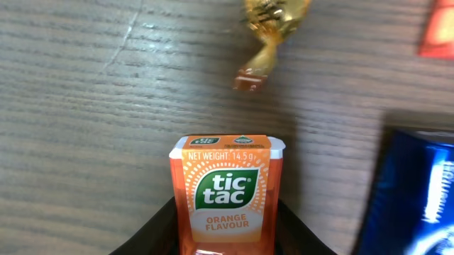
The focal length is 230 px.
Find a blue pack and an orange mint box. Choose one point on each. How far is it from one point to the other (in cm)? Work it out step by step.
Blue pack: pixel (408, 220), depth: about 7.6 cm
Orange mint box: pixel (225, 166), depth: about 6.9 cm
Difference in the image plane: about 6.4 cm
Depth difference = 7.6 - 6.9 = 0.7 cm
Total distance = sqrt(difference in the image plane^2 + depth difference^2) = sqrt(6.4^2 + 0.7^2) = 6.4 cm
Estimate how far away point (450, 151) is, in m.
0.07
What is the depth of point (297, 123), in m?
0.09
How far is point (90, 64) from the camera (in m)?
0.08
